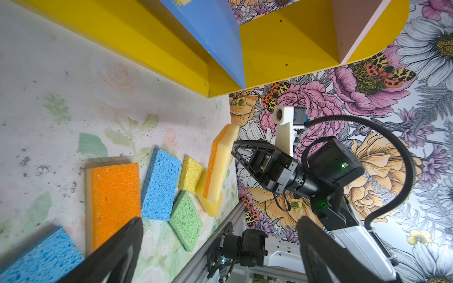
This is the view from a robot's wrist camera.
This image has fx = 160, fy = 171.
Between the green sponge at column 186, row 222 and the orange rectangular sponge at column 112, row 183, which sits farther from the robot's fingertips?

the green sponge

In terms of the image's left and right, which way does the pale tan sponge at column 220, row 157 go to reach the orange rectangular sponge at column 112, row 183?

left

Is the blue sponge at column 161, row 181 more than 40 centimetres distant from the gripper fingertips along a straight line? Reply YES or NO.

NO

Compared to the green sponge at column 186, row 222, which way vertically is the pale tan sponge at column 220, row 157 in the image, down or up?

up

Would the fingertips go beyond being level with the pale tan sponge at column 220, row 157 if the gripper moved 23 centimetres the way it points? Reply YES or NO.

YES

